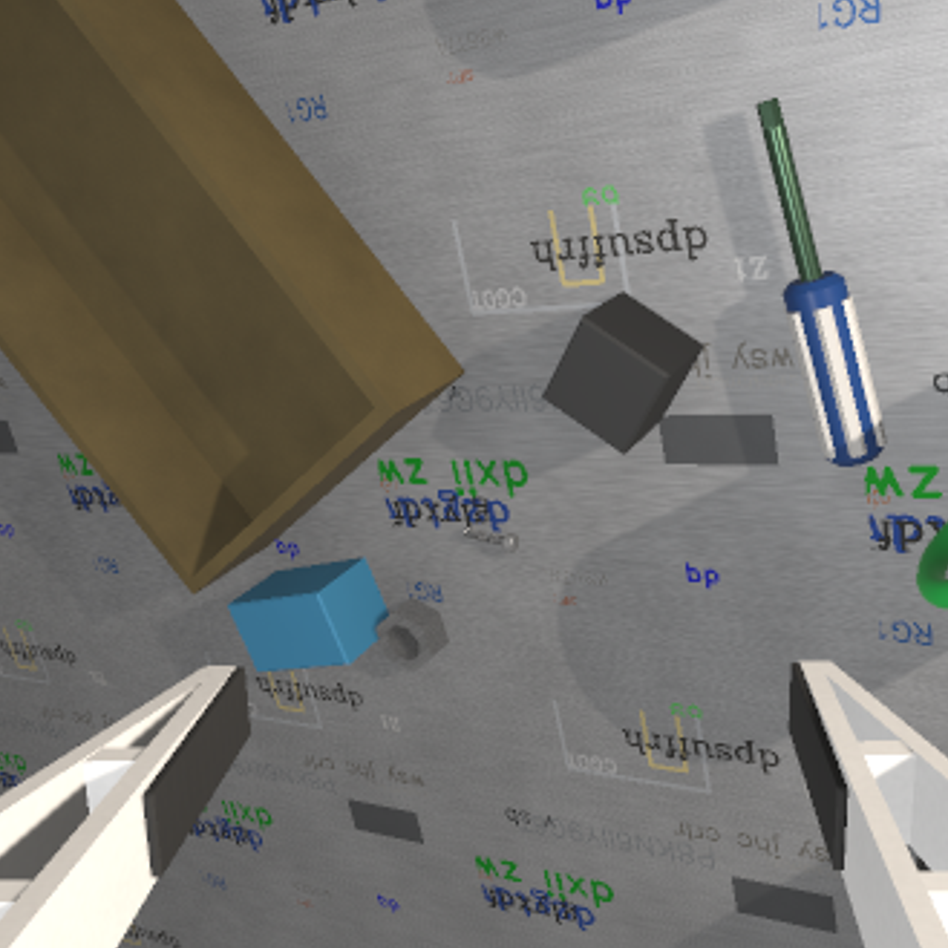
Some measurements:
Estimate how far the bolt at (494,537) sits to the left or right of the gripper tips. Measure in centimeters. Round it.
5 cm left.
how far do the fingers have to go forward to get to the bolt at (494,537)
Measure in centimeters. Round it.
38 cm.
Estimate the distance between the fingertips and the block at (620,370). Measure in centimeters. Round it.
30 cm.
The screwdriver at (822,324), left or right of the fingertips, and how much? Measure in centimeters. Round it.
9 cm right.
